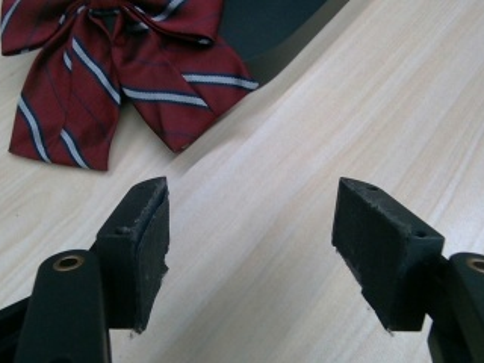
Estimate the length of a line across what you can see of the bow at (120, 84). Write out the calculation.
Physical size ≈ 13.1 cm
Edge pixels: (24, 84), (256, 84)
Apparent size = 256 − 24 = 232 px
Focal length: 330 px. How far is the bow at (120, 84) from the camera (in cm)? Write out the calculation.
Distance from the camera = focal length × physical size / apparent size = 330 × 13.1 / 232 = 18.6 cm
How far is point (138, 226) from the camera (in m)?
0.075
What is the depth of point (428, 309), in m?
0.071
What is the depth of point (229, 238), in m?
0.171
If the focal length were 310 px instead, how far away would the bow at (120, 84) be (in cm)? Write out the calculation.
Distance from the camera = focal length × physical size / apparent size = 310 × 13.1 / 232 = 17.5 cm
